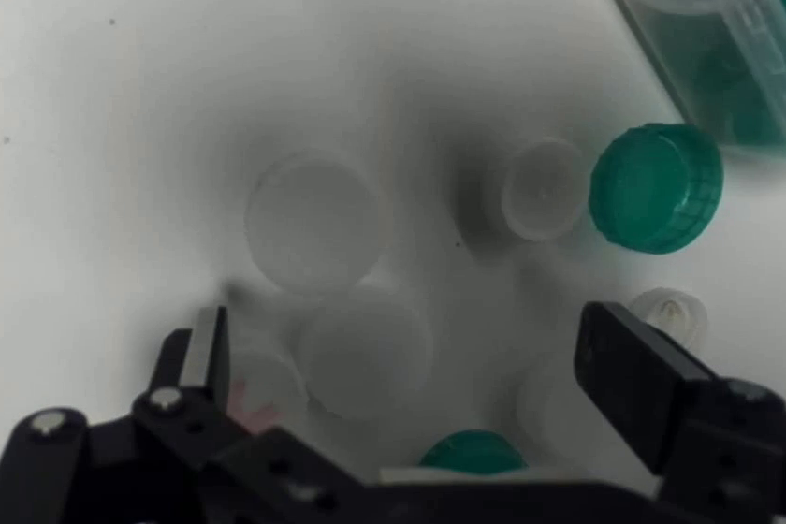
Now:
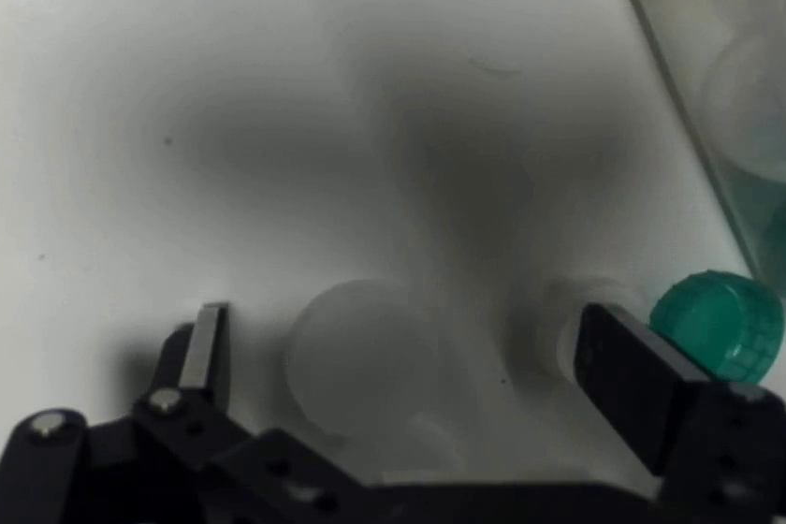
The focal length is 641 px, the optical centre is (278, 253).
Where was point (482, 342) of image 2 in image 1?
[435, 206]
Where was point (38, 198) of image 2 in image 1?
[4, 85]
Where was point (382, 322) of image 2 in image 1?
[336, 189]
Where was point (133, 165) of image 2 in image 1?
[88, 49]
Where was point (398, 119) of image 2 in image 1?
out of view
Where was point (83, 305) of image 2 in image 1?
[56, 185]
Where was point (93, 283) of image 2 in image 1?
[62, 163]
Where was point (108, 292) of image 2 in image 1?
[77, 172]
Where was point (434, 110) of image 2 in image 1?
out of view
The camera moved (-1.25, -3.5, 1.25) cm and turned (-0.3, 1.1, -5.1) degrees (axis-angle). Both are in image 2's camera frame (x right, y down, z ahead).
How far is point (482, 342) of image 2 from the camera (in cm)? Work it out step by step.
In image 1: (435, 206)
Lens distortion: small
With the camera's turn undone = (435, 206) rotated by (0.3, -1.1, 5.1) degrees = (426, 216)
Parallax in y = 216 − 342 = -126 px
Pixels from centre = 216 − 253 = -37 px
Depth = (focal length × move down − pixels from centre × move ahead) / parallax = (641 × (-3.5) − (-37) × 1.25) / (-126) = (-2243.5 − (-46.25)) / (-126) = -2197.25 / (-126) = 17.4 cm
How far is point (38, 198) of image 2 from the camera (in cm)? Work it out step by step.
In image 1: (4, 85)
Lens distortion: small
With the camera's turn undone = (4, 85) rotated by (0.3, -1.1, 5.1) degrees = (5, 56)
Parallax in y = 56 − 198 = -142 px
Pixels from centre = 56 − 253 = -197 px
Depth = (focal length × move down − pixels from centre × move ahead) / parallax = (641 × (-3.5) − (-197) × 1.25) / (-142) = (-2243.5 − (-246.25)) / (-142) = -1997.25 / (-142) = 14.1 cm
